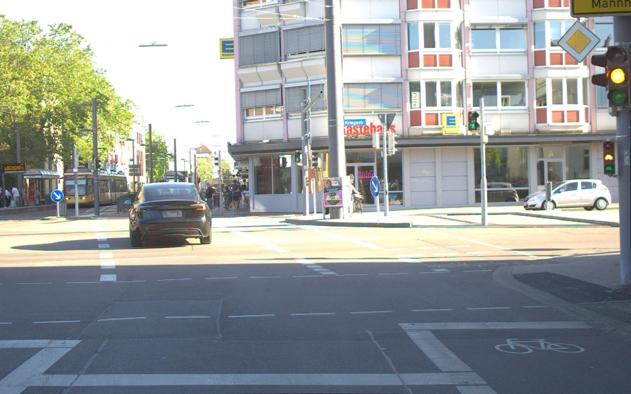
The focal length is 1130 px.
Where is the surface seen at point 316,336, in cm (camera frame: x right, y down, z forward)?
(3, 138, 1090)

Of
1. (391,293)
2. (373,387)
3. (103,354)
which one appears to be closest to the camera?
(373,387)

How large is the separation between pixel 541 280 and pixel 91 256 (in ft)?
33.4

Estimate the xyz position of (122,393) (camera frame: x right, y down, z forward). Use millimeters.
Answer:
(-1320, 1378, 7782)

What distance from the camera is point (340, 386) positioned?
8.10 metres

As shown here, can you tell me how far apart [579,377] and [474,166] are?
5072cm

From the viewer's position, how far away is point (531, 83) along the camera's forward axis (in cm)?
6054

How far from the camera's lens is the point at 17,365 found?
29.4 feet

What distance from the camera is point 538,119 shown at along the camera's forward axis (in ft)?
194

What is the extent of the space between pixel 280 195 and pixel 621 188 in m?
18.2

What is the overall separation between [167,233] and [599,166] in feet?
130

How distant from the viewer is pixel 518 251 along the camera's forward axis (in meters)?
22.0

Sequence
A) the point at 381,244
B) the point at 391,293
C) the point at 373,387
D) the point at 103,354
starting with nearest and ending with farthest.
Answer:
the point at 373,387 → the point at 103,354 → the point at 391,293 → the point at 381,244

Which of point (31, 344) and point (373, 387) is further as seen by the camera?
point (31, 344)

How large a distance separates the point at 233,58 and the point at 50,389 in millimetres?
65242

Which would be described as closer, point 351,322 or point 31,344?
point 31,344

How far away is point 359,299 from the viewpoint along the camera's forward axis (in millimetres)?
14020

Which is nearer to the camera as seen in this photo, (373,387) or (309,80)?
(373,387)

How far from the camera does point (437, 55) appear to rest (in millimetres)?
58084

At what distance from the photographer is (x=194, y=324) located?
11653 millimetres

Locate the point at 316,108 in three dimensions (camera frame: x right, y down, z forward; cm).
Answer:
(15, -401, 5389)

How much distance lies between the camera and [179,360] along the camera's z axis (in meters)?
9.26

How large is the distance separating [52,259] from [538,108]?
4154 cm
